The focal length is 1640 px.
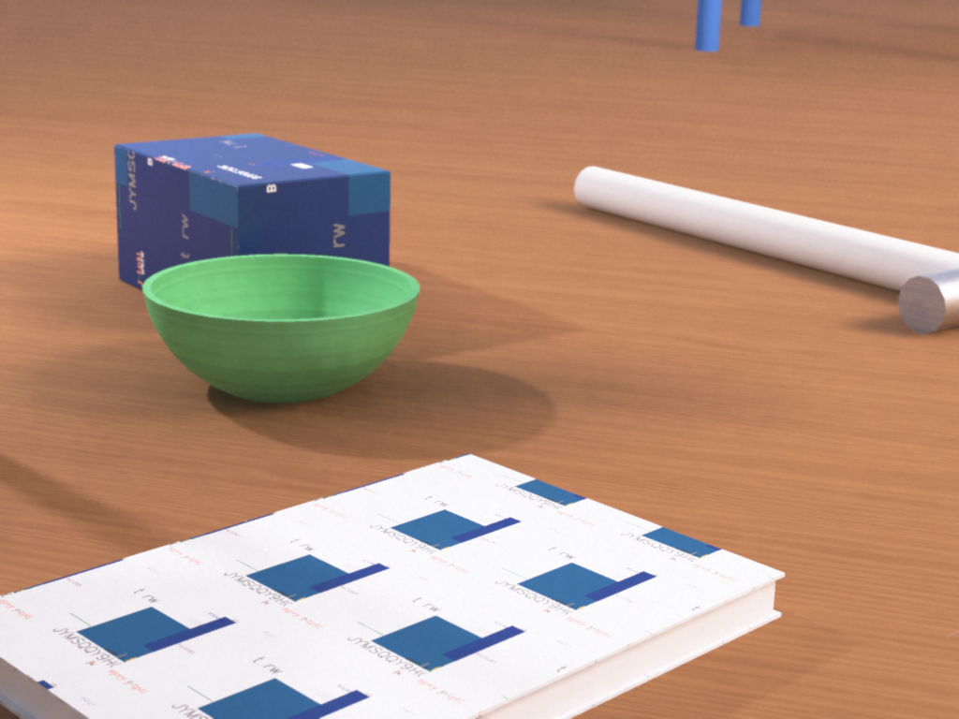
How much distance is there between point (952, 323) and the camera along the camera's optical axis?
0.746 metres

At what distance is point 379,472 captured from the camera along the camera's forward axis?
55.7 cm

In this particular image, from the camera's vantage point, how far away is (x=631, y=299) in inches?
31.31

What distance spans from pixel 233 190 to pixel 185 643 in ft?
1.067

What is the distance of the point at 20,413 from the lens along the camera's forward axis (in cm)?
60.6

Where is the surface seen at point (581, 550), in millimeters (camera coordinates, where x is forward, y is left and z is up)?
(465, -29, -54)

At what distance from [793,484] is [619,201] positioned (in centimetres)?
43.3

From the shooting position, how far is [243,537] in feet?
1.529

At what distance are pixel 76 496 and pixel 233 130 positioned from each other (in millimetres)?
772

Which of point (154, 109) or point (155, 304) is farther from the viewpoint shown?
point (154, 109)

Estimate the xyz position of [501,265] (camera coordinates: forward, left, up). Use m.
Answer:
(0.856, -0.012, 0.049)

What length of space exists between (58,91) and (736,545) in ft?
3.576

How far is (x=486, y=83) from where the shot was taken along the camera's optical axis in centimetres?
158.9

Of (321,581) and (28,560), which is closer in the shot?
(321,581)

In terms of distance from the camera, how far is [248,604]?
0.424 metres

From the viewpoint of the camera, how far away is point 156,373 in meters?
0.658

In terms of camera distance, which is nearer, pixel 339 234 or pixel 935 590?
pixel 935 590
